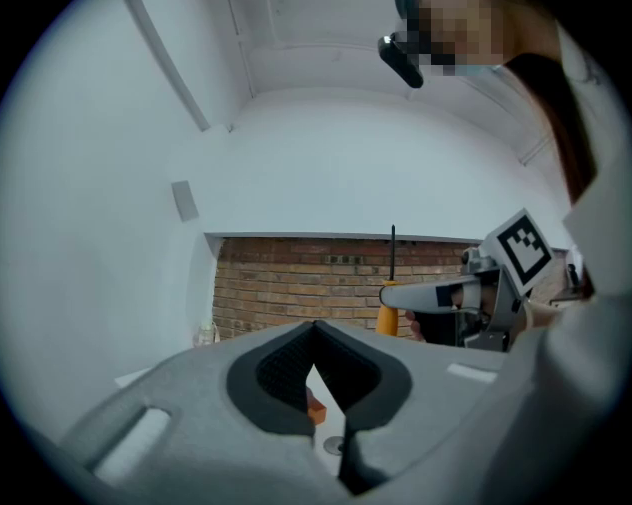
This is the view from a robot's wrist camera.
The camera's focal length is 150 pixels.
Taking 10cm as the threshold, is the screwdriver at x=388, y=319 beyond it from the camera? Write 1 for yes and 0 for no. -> 1
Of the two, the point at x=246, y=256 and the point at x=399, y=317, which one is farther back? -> The point at x=246, y=256.
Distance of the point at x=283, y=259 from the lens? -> 86.6cm.
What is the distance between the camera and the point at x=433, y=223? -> 72.4cm.
